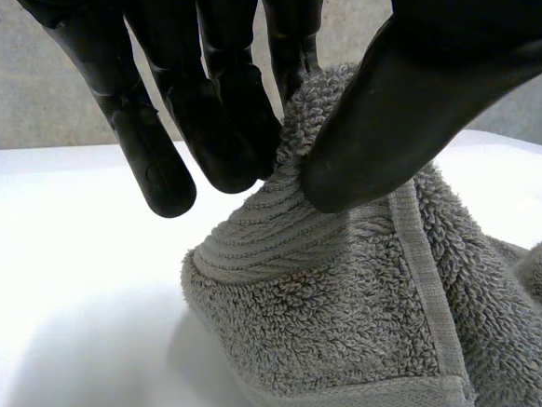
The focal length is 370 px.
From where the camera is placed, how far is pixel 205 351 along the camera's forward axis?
222 millimetres

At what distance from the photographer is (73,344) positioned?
0.740 ft

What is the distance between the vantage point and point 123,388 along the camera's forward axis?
0.197m

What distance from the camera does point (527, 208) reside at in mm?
443

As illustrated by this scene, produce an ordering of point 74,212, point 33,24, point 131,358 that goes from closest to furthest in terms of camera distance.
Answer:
1. point 131,358
2. point 74,212
3. point 33,24

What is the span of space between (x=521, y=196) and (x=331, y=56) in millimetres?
471

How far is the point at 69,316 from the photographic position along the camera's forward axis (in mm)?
248

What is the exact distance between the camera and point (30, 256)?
12.55 inches

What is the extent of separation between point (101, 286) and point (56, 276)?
0.043 m

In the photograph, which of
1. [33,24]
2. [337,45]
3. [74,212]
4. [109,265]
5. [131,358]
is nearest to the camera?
[131,358]

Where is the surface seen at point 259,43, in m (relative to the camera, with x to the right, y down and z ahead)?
(-0.022, -0.314, 0.718)

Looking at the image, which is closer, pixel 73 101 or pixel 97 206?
pixel 97 206

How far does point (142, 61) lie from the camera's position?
660 millimetres

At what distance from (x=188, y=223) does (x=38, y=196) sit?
0.677 feet

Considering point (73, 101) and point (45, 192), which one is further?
point (73, 101)

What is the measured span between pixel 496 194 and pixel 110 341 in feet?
1.618

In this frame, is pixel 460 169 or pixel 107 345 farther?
pixel 460 169

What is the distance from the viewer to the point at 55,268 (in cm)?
30.1

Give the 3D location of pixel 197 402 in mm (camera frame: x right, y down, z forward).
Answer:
(-39, 105, 191)

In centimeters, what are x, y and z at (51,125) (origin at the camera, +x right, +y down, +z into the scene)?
(-38.7, -13.8, 65.2)

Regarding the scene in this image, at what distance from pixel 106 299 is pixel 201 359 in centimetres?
9.5

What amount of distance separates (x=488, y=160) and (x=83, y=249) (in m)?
0.673

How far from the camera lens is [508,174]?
22.88 inches
